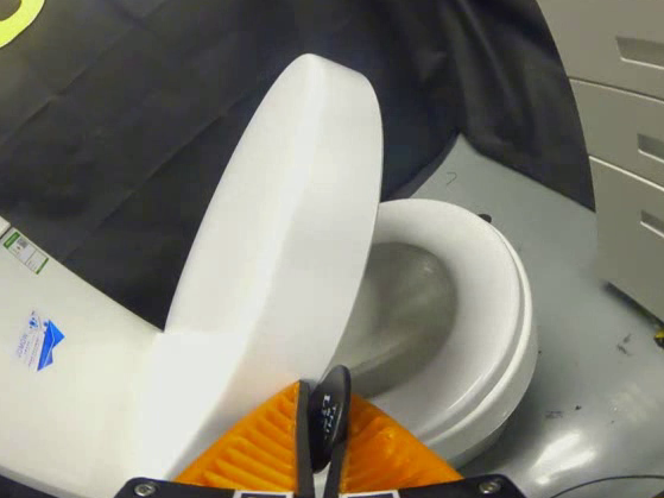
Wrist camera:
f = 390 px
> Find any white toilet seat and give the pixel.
(491, 320)
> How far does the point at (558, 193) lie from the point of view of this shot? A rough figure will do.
772 millimetres
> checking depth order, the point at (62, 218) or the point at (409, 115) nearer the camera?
The point at (62, 218)
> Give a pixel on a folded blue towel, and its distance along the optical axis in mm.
Folded blue towel not visible
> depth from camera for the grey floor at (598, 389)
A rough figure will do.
459 millimetres
